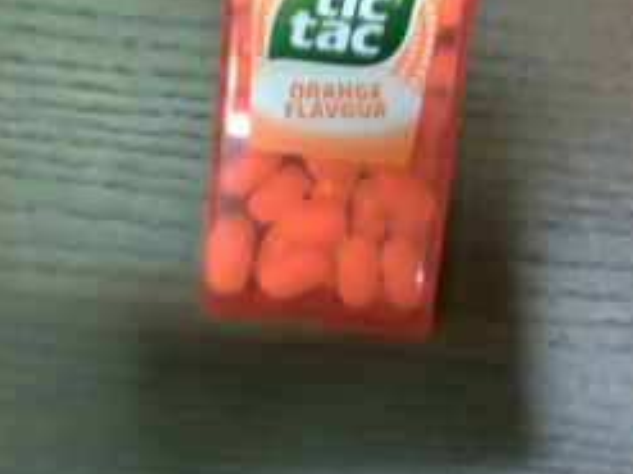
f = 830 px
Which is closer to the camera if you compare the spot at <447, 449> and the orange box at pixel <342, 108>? Looks like the orange box at pixel <342, 108>.
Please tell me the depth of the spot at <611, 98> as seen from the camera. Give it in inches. Somewhere near 5.4 in.
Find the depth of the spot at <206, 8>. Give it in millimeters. The spot at <206, 8> sits about 132 mm away.
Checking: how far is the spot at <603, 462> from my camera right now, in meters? I'd say 0.146 m.
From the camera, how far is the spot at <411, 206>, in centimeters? It's roughly 12.9 cm from the lens.
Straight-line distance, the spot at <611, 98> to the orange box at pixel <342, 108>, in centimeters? Just about 4.6 cm.
